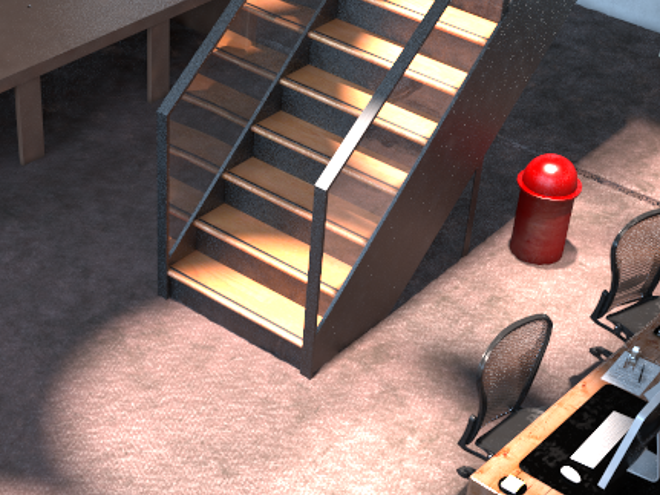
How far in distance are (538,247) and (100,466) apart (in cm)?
333

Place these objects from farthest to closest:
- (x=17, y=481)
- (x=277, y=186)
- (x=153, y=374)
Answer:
(x=277, y=186)
(x=153, y=374)
(x=17, y=481)

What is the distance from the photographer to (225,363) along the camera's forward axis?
7858mm

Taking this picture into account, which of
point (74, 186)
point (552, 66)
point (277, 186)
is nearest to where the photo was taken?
point (277, 186)

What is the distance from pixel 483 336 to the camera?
827cm

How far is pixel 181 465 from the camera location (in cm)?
714

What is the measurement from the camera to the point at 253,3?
7926 millimetres

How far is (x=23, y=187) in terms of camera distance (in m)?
9.26

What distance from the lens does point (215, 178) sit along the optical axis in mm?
8312

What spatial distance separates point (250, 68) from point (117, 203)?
162 cm

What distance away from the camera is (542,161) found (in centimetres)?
868

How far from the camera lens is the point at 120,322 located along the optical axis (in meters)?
8.10

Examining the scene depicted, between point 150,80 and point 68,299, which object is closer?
point 68,299

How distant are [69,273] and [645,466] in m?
3.89

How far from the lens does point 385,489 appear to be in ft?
23.3

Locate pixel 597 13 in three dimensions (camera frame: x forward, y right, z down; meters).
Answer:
(12.31, 2.38, -2.08)

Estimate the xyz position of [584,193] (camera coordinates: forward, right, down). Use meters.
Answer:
(9.73, 1.80, -0.38)

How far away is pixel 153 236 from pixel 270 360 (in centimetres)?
146

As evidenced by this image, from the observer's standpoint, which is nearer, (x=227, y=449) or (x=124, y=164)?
(x=227, y=449)

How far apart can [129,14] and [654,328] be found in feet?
15.3

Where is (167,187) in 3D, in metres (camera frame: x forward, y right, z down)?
(7.89, -0.94, -0.35)

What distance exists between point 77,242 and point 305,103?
175 cm

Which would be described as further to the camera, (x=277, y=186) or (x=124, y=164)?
(x=124, y=164)
